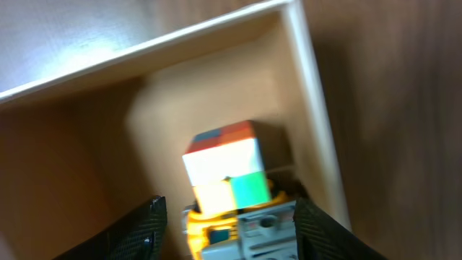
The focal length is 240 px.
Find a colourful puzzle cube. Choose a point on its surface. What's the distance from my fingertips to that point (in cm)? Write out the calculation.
Where the fingertips would meet: pixel (228, 215), depth ≈ 9.5 cm
Colourful puzzle cube: pixel (221, 157), depth ≈ 16.7 cm
Forward = object depth - fingertip depth = 16.7 - 9.5 = 7.2 cm
Right of the fingertips ≈ -0.5 cm
Down from the fingertips ≈ -1.4 cm
Distance = sqrt(forward^2 + right^2 + down^2) = sqrt(7.2^2 + (-0.5)^2 + (-1.4)^2) = 7.4 cm
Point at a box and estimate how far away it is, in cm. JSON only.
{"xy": [102, 123], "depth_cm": 21.0}
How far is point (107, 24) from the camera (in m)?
0.191
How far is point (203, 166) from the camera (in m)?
0.169
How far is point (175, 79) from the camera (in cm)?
19.9
